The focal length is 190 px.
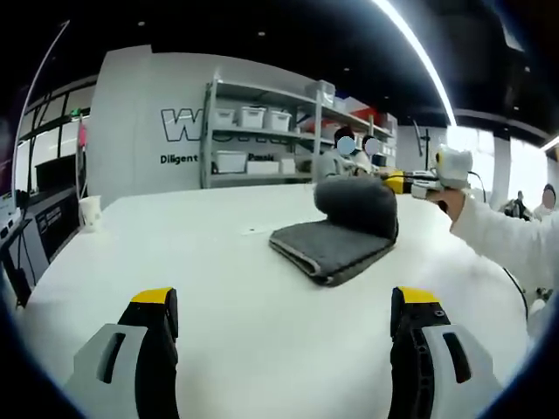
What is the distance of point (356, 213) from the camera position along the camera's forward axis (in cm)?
35.1

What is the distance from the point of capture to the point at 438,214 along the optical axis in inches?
25.01

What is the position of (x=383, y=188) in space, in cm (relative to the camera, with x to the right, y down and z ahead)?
(19.2, -4.1, 31.8)

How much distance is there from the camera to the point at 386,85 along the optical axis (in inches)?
110.89

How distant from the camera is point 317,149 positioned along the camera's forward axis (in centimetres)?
248.9

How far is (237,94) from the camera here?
2111mm

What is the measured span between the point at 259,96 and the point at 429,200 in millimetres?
2569

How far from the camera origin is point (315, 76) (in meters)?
2.85

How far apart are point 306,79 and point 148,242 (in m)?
3.69

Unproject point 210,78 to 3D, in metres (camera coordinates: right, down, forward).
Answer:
(-1.035, -1.879, 2.018)

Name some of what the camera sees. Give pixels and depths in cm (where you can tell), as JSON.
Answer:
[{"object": "white bench", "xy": [218, 288], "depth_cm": 20.8}, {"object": "lettered wall", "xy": [165, 122], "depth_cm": 187.0}, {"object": "grey towel", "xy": [337, 235], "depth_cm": 33.0}, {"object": "white paper cup", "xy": [90, 212]}]

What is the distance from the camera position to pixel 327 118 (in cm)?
319.2

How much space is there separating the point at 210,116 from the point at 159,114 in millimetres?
888

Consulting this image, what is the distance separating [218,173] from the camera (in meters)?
2.13

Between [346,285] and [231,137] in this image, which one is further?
[231,137]

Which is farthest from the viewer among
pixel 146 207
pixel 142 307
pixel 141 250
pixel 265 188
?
pixel 265 188

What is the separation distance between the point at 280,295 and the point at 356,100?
192.10 inches

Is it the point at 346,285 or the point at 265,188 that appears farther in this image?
the point at 265,188
